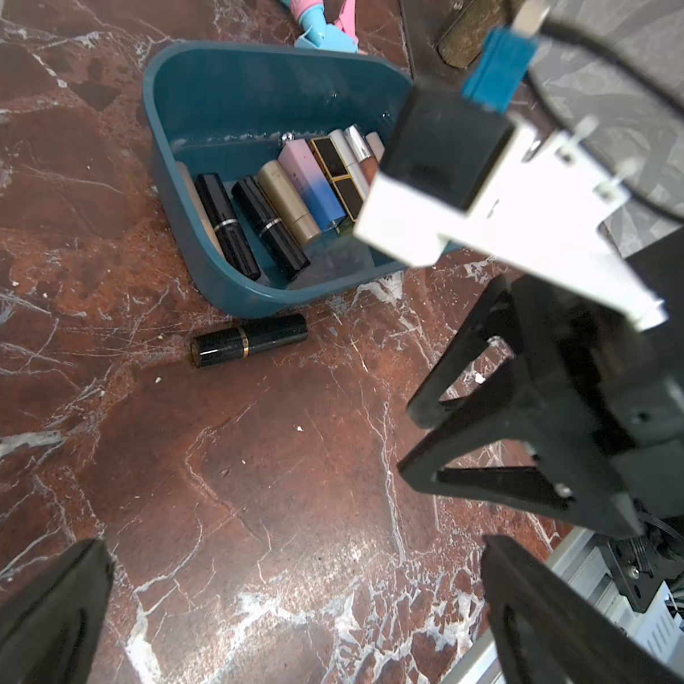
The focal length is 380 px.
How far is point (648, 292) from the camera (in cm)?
10.8
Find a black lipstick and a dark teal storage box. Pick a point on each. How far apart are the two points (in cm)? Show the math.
Black lipstick: pixel (249, 346), depth ≈ 24.6 cm
Dark teal storage box: pixel (199, 78), depth ≈ 25.0 cm
Difference across the image ≈ 16.7 cm
Depth difference = 25.0 − 24.6 = 0.4 cm
Distance = √(difference across the image² + depth difference²) = √(16.7² + 0.4²) = 16.7 cm
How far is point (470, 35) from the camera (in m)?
0.460
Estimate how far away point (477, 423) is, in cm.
13.3
